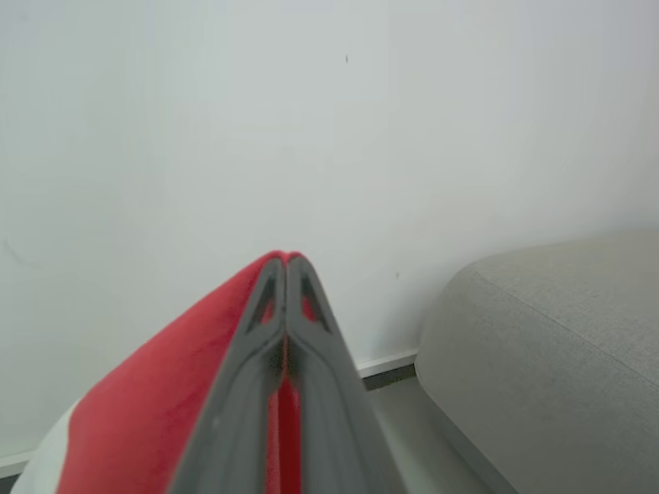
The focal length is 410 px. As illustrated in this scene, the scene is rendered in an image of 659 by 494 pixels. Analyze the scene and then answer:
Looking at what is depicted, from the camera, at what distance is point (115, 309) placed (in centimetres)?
47.4

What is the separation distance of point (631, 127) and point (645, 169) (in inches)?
6.67

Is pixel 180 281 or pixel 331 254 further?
pixel 331 254

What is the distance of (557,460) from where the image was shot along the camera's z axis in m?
0.495

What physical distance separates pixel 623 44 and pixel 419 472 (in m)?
0.824

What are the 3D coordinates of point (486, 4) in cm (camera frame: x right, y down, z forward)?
(21.8, -33.7, 57.6)

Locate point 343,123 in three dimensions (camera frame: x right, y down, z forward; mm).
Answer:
(19, -161, 537)

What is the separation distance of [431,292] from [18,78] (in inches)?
27.41

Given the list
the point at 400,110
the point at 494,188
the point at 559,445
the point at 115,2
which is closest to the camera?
the point at 115,2

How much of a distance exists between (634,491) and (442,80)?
0.522 m

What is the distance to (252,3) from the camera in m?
0.414

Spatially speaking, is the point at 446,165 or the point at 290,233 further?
the point at 446,165

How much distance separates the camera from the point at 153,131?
414 mm

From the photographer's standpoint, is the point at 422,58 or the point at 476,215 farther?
the point at 476,215

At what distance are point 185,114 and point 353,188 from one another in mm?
258

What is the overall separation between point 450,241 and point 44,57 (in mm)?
651

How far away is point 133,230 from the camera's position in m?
0.446

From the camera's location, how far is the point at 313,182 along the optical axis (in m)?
0.550

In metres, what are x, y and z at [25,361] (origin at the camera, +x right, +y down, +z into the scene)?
(-0.353, 0.135, 0.440)

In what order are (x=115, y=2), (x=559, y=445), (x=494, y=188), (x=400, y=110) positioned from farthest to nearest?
1. (x=494, y=188)
2. (x=400, y=110)
3. (x=559, y=445)
4. (x=115, y=2)

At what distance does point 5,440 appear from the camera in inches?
18.37

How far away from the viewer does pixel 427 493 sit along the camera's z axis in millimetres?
629

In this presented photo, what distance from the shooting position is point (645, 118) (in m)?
0.913
